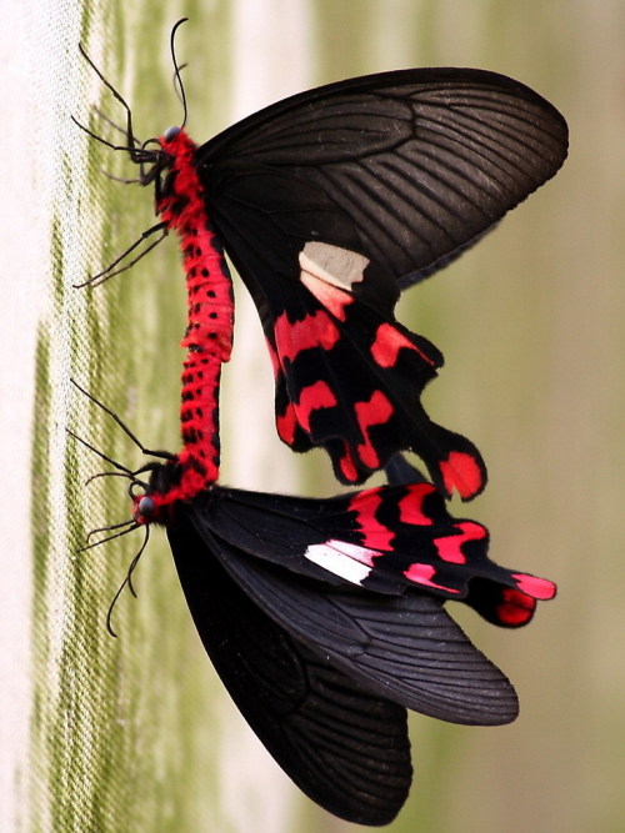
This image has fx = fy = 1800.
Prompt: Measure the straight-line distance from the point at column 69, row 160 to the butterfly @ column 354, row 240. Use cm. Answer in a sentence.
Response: A string stretched from the point at column 69, row 160 to the butterfly @ column 354, row 240 would measure 4.8 cm.

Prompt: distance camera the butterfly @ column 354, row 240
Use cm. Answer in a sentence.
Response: From where the picture was taken, the butterfly @ column 354, row 240 is about 28.8 cm away.

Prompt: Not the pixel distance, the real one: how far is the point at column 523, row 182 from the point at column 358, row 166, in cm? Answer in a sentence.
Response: As the crow flies, the point at column 523, row 182 to the point at column 358, row 166 is 2.7 cm.

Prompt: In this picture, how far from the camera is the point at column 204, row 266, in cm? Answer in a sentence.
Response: The point at column 204, row 266 lies at roughly 29.3 cm from the camera.

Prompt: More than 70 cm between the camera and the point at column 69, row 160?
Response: no

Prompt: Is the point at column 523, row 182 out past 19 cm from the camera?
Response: yes

